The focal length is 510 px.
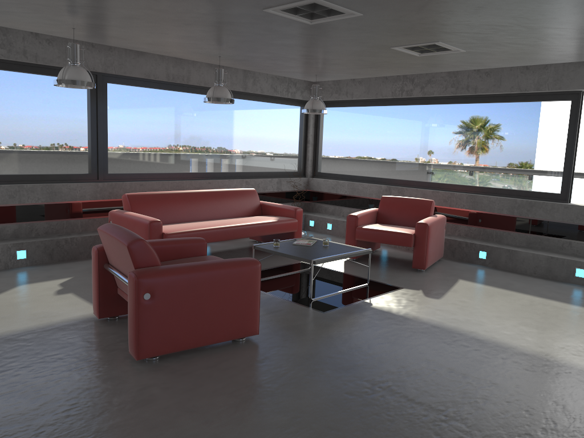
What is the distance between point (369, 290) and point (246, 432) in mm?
3150

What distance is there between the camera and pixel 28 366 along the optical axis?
11.5ft

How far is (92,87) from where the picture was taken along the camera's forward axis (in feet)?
16.7

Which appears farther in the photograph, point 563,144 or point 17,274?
point 563,144

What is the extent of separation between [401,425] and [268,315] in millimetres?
2018

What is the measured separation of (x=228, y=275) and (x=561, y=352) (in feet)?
9.16

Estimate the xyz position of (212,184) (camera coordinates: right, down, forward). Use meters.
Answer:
(-1.32, -0.57, 8.38)

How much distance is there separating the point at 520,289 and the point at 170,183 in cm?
512

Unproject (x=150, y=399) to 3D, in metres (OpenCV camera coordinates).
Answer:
(-0.87, 1.12, 3.13)

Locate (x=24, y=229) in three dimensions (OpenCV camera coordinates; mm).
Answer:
(-3373, 133, 6385)

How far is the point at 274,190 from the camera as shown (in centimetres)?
940

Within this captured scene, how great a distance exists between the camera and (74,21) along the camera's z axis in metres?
4.68

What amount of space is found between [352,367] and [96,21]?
12.4 feet

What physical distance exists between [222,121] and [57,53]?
2.83m

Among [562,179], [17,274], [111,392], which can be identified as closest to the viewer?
[111,392]

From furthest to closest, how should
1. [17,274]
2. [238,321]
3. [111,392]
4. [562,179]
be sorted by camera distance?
[562,179]
[17,274]
[238,321]
[111,392]

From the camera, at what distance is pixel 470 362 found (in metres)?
3.88

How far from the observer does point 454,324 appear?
4.71 m

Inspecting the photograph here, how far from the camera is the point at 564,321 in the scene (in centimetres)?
493

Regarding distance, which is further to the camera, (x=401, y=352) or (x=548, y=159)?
(x=548, y=159)

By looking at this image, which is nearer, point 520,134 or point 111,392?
point 111,392

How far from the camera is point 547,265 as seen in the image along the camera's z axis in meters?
6.65

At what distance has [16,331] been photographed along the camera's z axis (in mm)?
4122
